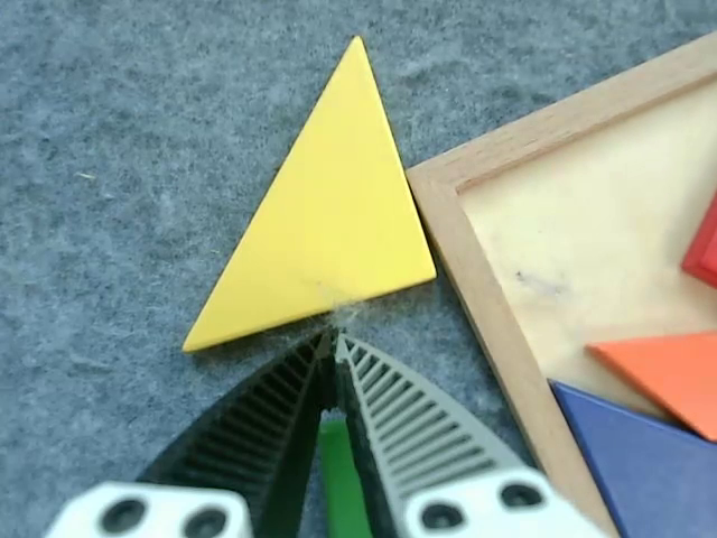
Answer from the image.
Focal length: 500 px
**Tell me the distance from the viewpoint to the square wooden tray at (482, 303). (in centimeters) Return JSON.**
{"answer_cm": 12.7}

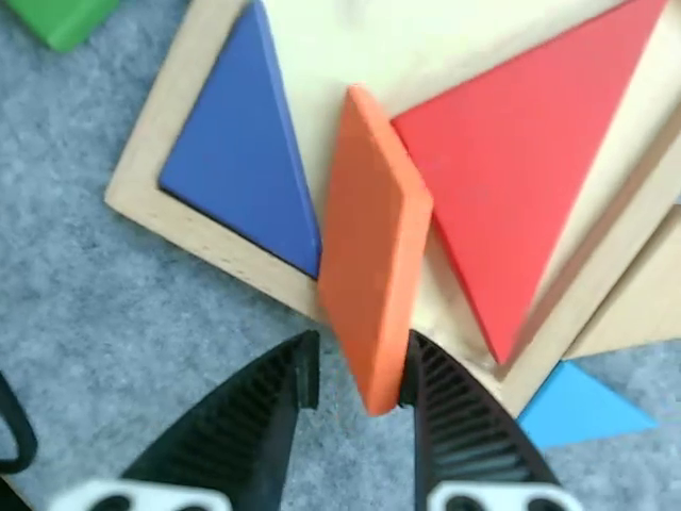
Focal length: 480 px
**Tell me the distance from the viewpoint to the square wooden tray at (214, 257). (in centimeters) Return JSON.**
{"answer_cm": 11.8}

